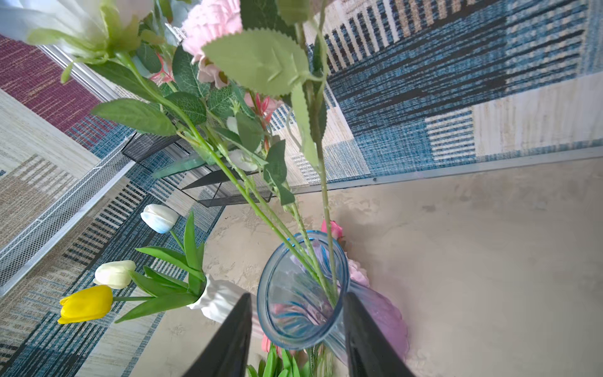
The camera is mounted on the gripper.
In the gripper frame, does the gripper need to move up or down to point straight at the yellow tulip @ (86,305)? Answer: To aim directly at the yellow tulip @ (86,305), the end effector must shift, in its own frame, down.
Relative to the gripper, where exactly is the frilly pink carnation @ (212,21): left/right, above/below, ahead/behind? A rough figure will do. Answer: 63mm left, 119mm up and 121mm forward to reach the frilly pink carnation @ (212,21).
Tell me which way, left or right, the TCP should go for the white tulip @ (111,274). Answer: Should be left.
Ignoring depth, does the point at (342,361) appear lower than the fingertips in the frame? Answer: Yes.
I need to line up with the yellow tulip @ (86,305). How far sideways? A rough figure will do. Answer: 241mm left to line up with the yellow tulip @ (86,305).
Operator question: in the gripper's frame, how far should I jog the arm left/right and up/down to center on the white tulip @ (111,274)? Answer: The sideways and vertical offset from the gripper's axis to the white tulip @ (111,274) is 255mm left and 140mm down.
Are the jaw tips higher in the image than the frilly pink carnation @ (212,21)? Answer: No.
